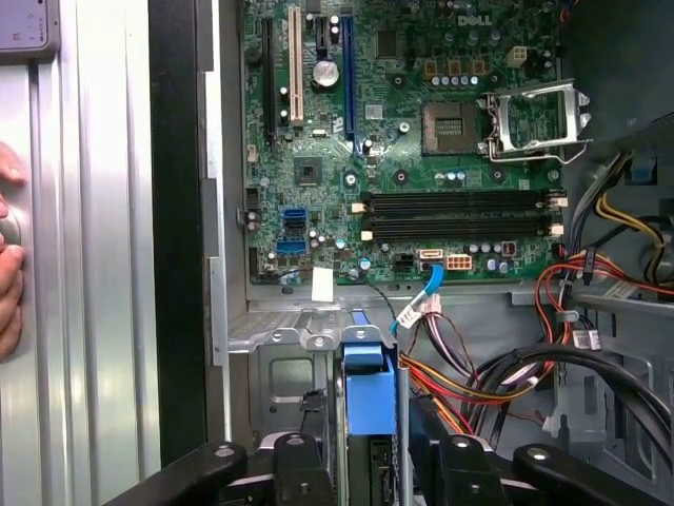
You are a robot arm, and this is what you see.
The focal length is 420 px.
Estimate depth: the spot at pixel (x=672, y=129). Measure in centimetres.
About 25.3 cm
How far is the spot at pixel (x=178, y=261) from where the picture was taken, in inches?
About 6.4 in
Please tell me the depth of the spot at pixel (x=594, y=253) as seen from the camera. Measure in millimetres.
About 285 mm
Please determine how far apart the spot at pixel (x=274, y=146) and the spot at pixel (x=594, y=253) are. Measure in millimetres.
About 239 mm
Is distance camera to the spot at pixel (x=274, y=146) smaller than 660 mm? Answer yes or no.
Yes
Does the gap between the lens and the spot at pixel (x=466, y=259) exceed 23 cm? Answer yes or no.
Yes
